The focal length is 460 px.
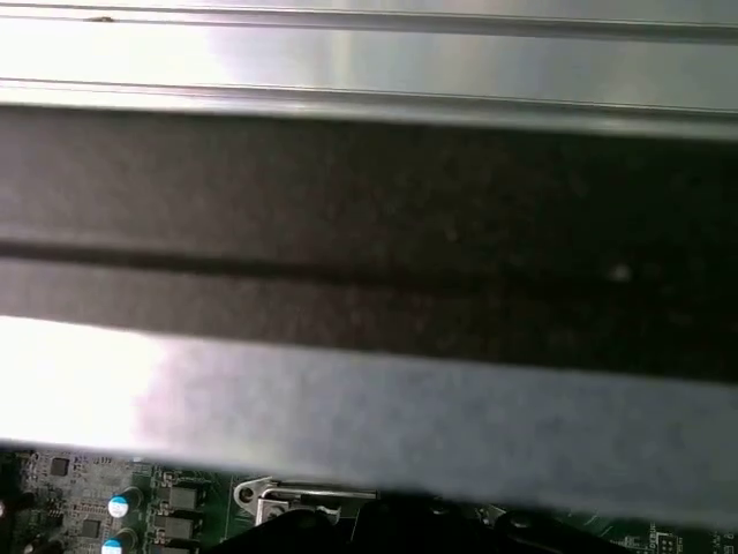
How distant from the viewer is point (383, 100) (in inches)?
8.21

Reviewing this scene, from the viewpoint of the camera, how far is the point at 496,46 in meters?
0.206

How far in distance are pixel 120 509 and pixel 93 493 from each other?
0.019 m

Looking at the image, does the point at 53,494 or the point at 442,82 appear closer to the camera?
the point at 53,494

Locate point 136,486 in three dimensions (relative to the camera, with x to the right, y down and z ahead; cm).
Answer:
(-8.8, 7.7, 17.1)

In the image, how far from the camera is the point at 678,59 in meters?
0.199

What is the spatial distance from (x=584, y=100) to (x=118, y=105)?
21.9cm

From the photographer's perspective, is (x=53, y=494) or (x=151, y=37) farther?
(x=151, y=37)

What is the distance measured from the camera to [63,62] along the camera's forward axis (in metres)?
0.221

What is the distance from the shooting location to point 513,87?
0.667 feet

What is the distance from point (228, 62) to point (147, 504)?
19.4cm

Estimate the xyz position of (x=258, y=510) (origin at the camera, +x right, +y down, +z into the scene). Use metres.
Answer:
(-0.040, 0.082, 0.162)

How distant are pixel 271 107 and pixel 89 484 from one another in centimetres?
17.5

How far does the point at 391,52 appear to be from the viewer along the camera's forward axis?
20.9cm

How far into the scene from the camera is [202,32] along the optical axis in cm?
21.7

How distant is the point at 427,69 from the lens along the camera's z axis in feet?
0.679

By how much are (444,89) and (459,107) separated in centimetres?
1.1

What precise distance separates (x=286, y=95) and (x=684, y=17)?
0.181 meters

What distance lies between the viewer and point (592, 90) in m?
0.200

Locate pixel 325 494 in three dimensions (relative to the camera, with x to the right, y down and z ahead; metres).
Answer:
(-0.016, 0.076, 0.163)

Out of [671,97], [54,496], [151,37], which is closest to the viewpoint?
[54,496]

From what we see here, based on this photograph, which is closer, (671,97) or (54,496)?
(54,496)

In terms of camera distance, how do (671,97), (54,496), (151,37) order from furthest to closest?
(151,37), (671,97), (54,496)
